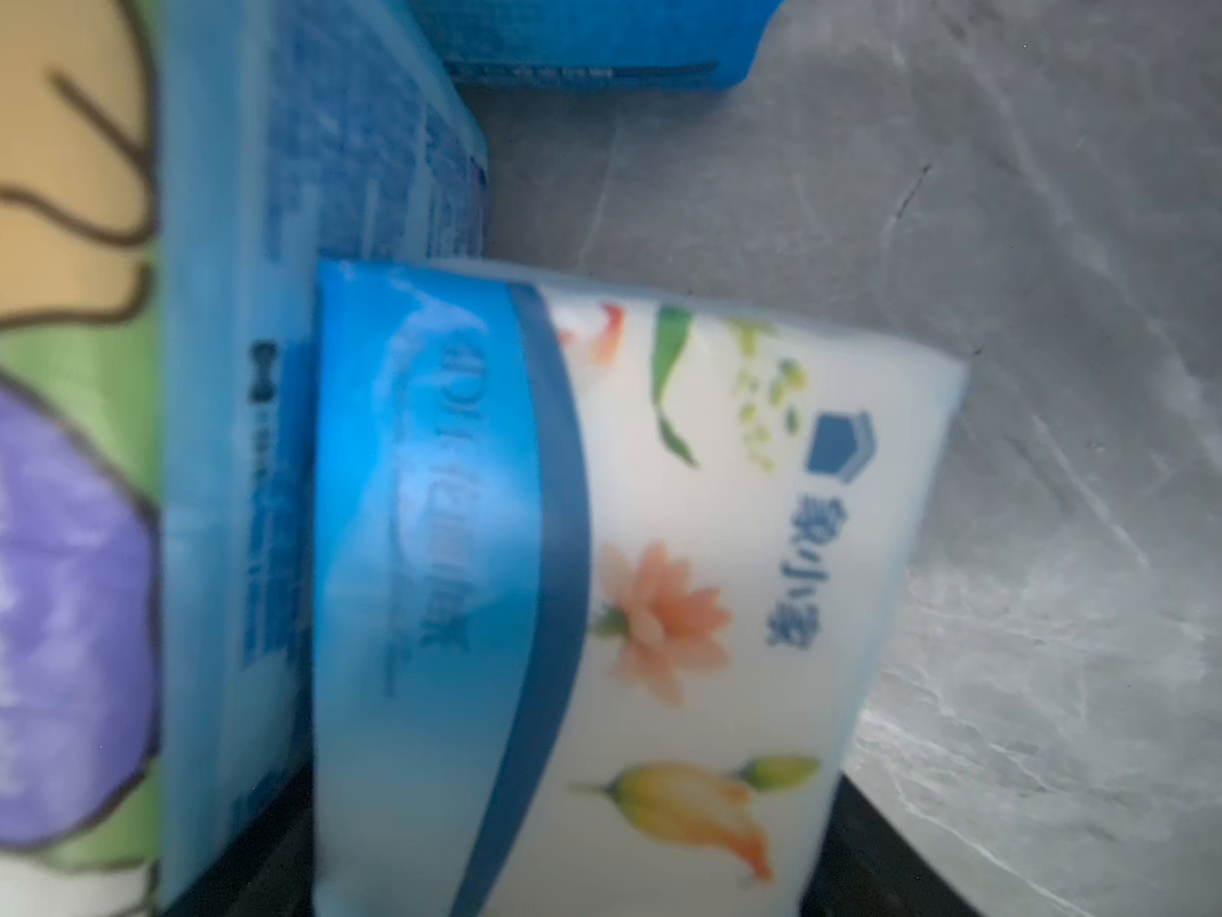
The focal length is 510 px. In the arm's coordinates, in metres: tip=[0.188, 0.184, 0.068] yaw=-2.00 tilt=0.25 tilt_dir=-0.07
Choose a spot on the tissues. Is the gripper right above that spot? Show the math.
Tissues: pixel (608, 555)
Where the gripper would land: (594, 586)
Offset right in the image ≈ 0.006 m
Offset up in the image ≈ 0.051 m
Image right, in the arm's axes = (cos(yaw), sin(yaw)) = (cos(-2.00), sin(-2.00)) = (-0.416, -0.909)
Image up, in the arm's axes = (-sin(yaw), cos(yaw)) = (0.909, -0.416)
Move = offset right * image right + offset up * image up = 0.006 * (-0.416, -0.909) + 0.051 * (0.909, -0.416) = (0.044, -0.027) m
Goal = tip + move = (0.188, 0.184) + (0.044, -0.027) = (0.232, 0.157) m
Length of the move = sqrt(0.044^2 + (-0.027)^2) = 0.052 m
Lined up (within 0.02 m)? 0.052 >= 0.02, so no
